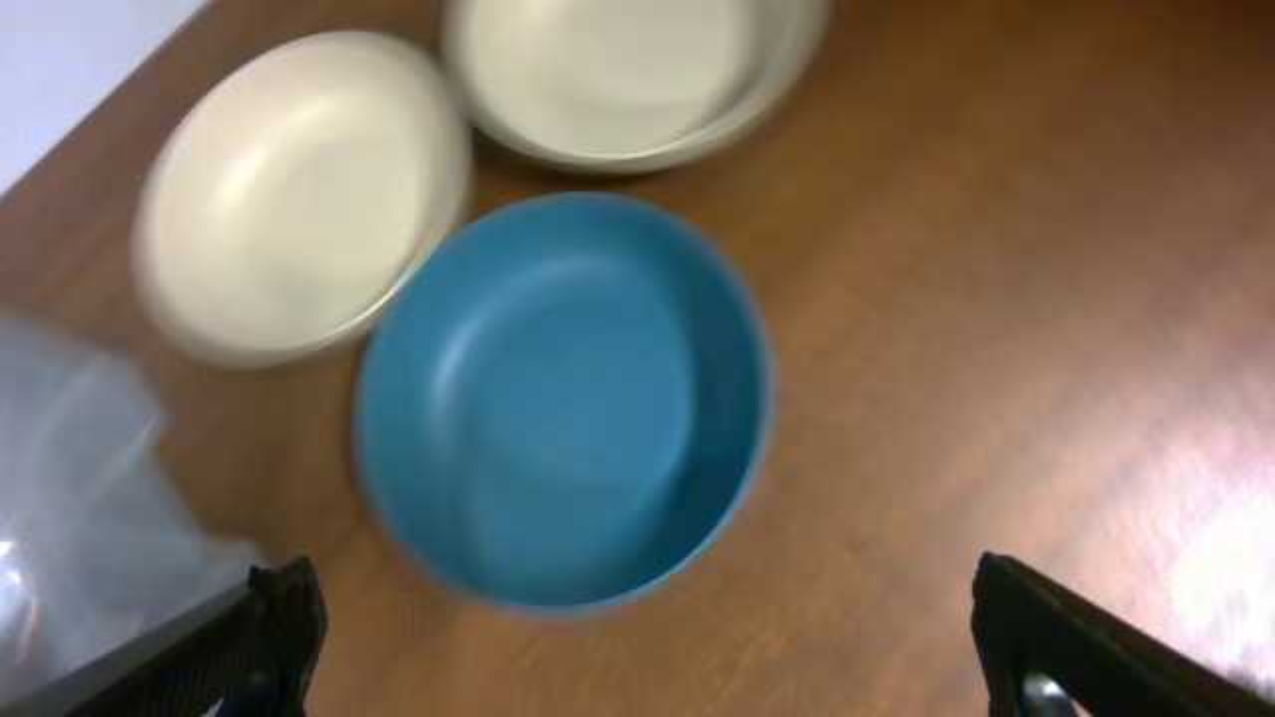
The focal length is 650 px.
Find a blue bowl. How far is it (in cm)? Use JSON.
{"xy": [564, 407], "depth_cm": 34.9}
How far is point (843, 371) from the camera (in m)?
0.329
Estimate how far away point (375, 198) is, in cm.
41.0
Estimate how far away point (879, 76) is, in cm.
36.5
